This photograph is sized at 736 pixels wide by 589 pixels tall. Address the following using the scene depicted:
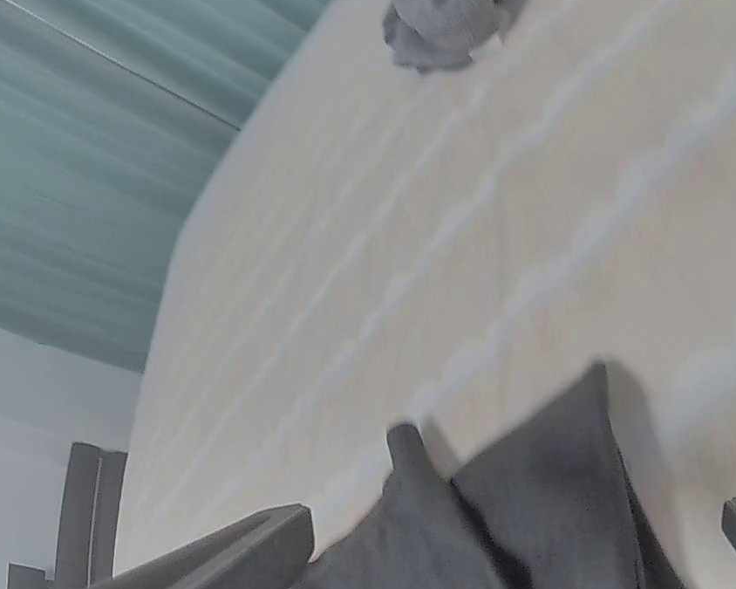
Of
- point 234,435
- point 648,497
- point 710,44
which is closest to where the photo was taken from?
point 648,497

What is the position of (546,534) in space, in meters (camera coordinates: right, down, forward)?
(0.055, 0.082, 0.133)

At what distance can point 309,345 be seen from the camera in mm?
343

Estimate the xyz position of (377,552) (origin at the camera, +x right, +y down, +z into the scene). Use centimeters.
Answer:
(-0.1, 12.1, 20.0)

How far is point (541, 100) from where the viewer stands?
0.218 meters

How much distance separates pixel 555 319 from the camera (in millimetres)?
164

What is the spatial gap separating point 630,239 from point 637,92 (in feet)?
0.246

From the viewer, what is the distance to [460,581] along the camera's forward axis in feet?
0.510

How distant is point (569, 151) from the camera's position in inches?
7.38

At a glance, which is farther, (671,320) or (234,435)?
(234,435)

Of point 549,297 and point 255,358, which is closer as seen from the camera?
point 549,297

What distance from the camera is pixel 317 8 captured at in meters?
1.373

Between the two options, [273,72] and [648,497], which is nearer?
[648,497]

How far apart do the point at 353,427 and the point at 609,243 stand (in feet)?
0.567

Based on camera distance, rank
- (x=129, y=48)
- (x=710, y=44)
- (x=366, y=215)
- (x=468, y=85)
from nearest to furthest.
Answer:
(x=710, y=44) → (x=468, y=85) → (x=366, y=215) → (x=129, y=48)

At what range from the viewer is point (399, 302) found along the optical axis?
26.0 centimetres

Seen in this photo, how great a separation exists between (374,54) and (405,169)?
10.73 inches

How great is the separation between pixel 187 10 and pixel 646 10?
5.249 feet

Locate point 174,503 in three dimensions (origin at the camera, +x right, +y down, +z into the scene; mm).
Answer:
(-254, 256, 547)

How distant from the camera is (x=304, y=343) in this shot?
352mm

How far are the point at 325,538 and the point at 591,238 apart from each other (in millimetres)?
214

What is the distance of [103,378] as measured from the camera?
247.6 cm

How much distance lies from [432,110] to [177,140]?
5.369ft
